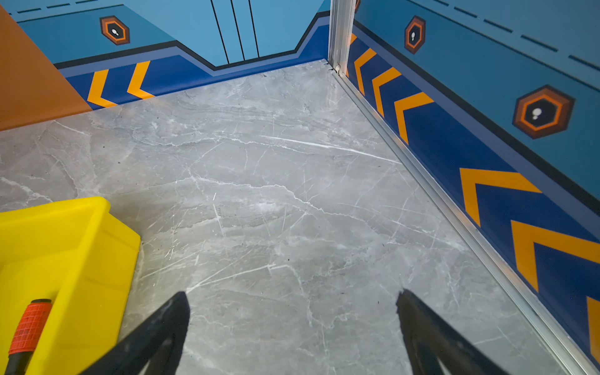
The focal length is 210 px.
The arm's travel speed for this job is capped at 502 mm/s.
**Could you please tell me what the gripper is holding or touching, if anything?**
Nothing

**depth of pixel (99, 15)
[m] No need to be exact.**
Close to 0.38 m.

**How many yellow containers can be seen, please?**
Just one

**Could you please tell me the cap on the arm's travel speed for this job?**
The arm's travel speed is capped at 502 mm/s.

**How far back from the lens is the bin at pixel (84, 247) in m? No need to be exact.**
Around 0.18 m.

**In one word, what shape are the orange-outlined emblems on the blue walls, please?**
Hexagon

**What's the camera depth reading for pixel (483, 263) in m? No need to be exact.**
Around 0.23 m.

